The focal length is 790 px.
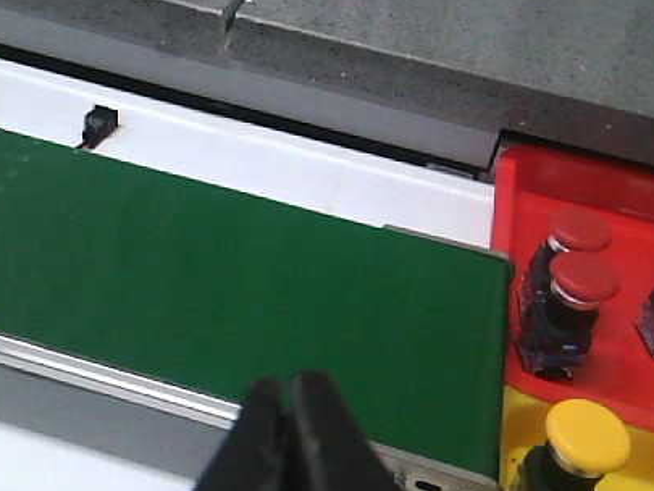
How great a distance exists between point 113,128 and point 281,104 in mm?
136

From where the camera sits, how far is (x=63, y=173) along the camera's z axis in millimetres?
463

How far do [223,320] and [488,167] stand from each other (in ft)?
1.05

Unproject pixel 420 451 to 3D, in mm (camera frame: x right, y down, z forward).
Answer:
(41, 91, 361)

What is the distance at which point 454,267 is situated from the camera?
0.46 m

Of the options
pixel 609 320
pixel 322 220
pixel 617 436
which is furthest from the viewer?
pixel 609 320

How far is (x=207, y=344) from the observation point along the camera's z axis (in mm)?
386

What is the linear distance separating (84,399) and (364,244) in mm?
178

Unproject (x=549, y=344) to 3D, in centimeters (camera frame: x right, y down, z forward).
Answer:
(12.9, 5.7, 47.3)

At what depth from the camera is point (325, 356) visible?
39.3cm

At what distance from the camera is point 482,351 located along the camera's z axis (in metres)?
0.41

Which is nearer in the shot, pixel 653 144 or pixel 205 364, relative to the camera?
pixel 205 364

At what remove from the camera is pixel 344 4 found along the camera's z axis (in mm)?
633

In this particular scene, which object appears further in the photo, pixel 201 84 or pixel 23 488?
pixel 201 84

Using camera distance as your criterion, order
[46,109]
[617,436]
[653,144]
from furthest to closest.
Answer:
[46,109], [653,144], [617,436]

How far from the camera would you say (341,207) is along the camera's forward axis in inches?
23.29

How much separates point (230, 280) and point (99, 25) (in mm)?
306

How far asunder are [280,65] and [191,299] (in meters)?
0.26

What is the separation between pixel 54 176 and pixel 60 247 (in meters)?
0.06

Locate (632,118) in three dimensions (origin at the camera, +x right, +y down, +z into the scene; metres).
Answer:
(0.214, -0.089, 0.572)

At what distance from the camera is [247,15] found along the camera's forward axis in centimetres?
59.2

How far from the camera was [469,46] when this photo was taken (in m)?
0.61

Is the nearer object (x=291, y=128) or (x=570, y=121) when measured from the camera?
(x=570, y=121)
